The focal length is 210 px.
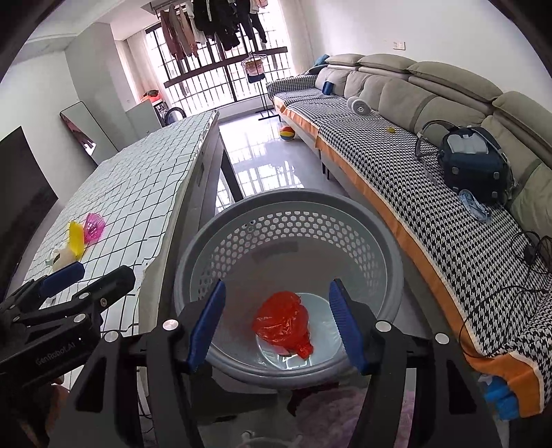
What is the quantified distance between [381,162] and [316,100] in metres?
1.350

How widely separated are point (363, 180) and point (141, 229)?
32.38 inches

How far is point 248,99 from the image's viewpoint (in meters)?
3.203

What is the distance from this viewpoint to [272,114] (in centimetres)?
305.1

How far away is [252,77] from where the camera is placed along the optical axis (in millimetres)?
2720

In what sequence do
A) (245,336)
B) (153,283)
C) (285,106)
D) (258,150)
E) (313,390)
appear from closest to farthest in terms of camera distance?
(153,283), (245,336), (313,390), (285,106), (258,150)

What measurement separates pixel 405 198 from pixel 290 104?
158.1 centimetres

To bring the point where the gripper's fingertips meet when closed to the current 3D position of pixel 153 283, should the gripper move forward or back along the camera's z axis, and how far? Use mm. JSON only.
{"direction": "forward", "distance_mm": 76}

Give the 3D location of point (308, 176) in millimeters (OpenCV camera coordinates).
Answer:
(249, -456, 1605)

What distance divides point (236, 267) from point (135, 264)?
0.167m

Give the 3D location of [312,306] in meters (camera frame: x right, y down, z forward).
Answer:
(0.074, 0.150, 0.421)

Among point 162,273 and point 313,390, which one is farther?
point 313,390

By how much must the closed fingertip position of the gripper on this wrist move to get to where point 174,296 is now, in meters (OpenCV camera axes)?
(-0.119, 0.034, 0.086)

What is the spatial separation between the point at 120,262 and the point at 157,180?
0.732 ft

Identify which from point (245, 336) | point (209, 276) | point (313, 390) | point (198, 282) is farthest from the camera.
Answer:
point (313, 390)

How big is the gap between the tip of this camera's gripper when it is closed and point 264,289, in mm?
287

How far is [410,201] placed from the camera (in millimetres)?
596

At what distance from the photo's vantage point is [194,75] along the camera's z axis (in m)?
2.773

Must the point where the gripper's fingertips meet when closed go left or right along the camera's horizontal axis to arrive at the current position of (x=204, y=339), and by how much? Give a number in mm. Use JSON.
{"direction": "left", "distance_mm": 31}

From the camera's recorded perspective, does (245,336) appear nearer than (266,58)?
Yes

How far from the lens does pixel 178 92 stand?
9.694 feet

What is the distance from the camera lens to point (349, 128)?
3.452 feet

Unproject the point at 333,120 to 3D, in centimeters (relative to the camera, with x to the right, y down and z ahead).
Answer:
(35.3, -71.9, 116.5)

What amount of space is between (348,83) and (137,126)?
228.8 cm

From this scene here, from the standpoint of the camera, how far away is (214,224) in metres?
0.293

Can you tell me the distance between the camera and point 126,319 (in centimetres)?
17.4
